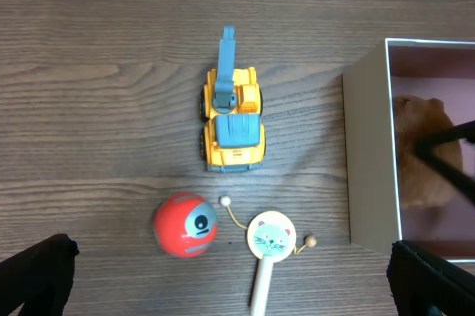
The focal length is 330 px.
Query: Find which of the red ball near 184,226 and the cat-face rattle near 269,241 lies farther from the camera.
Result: Looks like the cat-face rattle.
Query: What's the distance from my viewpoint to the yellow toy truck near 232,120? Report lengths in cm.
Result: The yellow toy truck near 232,120 sits about 28.4 centimetres away.
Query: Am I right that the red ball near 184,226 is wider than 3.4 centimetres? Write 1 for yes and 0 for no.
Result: 1
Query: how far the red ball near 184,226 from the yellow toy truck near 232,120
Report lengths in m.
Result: About 0.100 metres apart.
